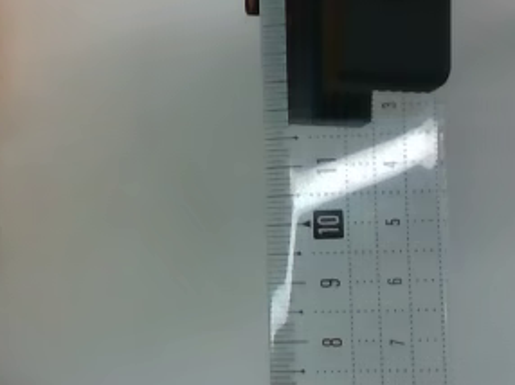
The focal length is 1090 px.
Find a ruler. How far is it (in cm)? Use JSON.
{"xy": [357, 220], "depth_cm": 23.6}
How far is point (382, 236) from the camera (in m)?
0.235
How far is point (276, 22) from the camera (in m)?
0.241
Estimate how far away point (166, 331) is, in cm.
34.7
